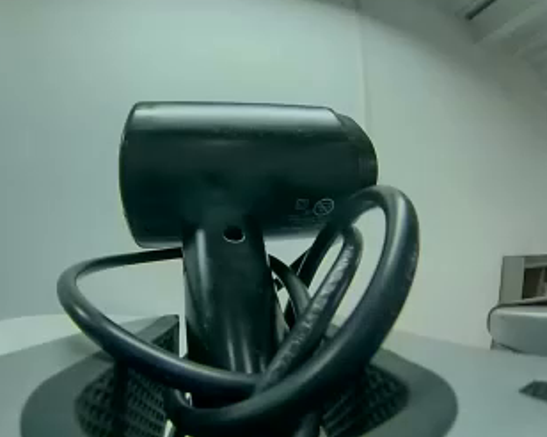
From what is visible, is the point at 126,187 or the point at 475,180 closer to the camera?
the point at 126,187

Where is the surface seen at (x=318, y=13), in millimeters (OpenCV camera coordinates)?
(246, -989, 1087)

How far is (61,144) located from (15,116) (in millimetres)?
269

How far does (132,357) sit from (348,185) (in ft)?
0.38

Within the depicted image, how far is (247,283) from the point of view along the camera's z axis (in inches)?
4.03

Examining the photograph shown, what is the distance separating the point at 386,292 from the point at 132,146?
4.23 inches

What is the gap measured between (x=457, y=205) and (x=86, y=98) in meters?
1.79

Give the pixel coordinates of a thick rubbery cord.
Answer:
(357,292)

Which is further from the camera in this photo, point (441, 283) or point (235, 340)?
point (441, 283)

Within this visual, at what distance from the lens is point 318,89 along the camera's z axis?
3.503 feet

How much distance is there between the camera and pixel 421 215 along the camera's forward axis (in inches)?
47.61

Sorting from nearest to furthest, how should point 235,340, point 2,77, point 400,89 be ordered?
point 235,340, point 2,77, point 400,89

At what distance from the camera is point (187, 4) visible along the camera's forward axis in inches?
36.04

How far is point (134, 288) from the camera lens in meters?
0.86

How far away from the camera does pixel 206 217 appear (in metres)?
0.11

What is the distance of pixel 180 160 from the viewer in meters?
0.11

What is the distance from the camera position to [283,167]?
0.389 ft

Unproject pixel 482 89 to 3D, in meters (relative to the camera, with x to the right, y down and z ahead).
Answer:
(1.384, -0.788, 1.418)
